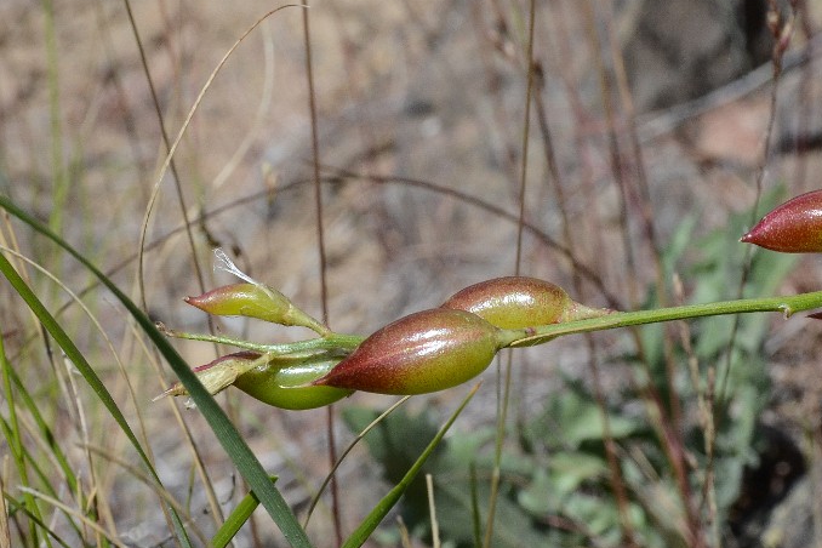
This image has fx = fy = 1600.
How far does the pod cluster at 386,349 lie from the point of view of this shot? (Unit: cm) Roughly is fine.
The camera sees the pod cluster at 386,349 at a depth of 17 cm.
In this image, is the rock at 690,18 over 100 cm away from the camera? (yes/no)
No
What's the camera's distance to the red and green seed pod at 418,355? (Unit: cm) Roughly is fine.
The camera is separated from the red and green seed pod at 418,355 by 17 cm.
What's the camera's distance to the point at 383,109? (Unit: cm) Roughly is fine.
Seen from the camera, the point at 383,109 lies at a depth of 67 cm.
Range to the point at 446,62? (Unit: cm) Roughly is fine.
The camera is separated from the point at 446,62 by 63 cm.
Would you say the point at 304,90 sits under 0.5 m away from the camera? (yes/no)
No
